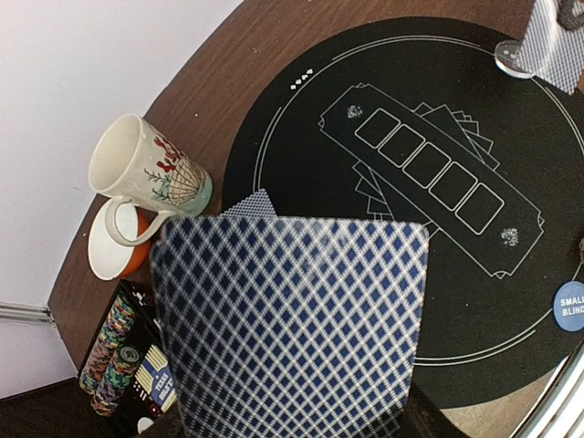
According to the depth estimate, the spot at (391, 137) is 317 millimetres from the camera.
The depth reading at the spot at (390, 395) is 64 millimetres.
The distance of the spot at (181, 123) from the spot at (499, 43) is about 479 millimetres.
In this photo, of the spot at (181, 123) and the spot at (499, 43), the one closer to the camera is the spot at (499, 43).
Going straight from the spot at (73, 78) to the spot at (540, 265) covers 670 millimetres.
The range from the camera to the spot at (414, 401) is 65 millimetres.
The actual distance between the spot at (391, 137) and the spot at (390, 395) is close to 298 millimetres.
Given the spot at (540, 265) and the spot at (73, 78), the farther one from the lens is the spot at (73, 78).
